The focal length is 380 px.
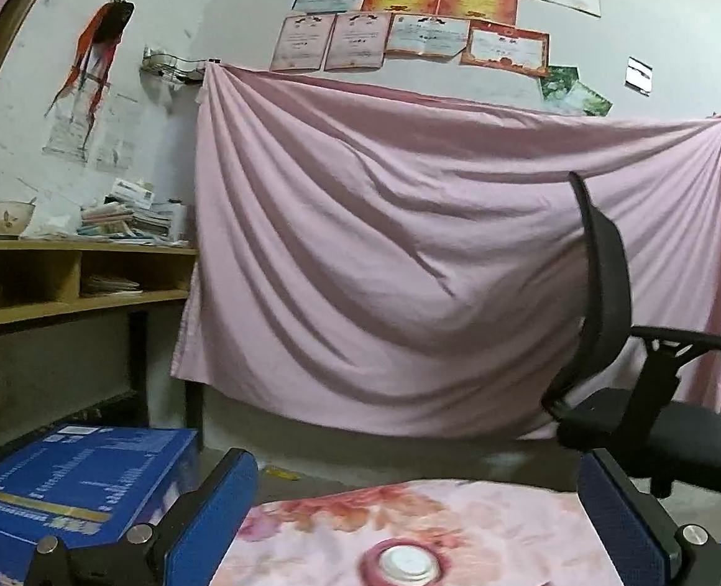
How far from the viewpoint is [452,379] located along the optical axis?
101.0 cm

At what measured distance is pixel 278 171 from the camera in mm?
1089

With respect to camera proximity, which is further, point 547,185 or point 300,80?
point 300,80

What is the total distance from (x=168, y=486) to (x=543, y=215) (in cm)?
105.7

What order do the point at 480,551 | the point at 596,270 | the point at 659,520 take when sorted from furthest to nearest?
the point at 596,270 > the point at 480,551 > the point at 659,520

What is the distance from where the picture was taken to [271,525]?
0.895 ft

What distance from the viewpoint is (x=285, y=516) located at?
11.40 inches

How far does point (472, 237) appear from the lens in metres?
1.005

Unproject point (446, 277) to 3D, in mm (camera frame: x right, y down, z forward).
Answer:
(232, -44, 1020)

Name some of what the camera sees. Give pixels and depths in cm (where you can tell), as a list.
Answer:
- blue carton (70, 483)
- round pink-rimmed lid (407, 565): 20.7 cm

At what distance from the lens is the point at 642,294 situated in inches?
36.42

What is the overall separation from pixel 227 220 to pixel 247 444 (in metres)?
0.745

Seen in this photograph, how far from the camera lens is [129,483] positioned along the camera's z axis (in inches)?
6.85

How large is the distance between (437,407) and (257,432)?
617 millimetres

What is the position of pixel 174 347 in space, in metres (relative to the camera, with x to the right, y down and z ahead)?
(-0.678, 0.173, 1.256)

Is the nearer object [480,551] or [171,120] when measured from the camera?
[480,551]

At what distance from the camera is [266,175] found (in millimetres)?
1088

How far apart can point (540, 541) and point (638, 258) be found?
40.05 inches
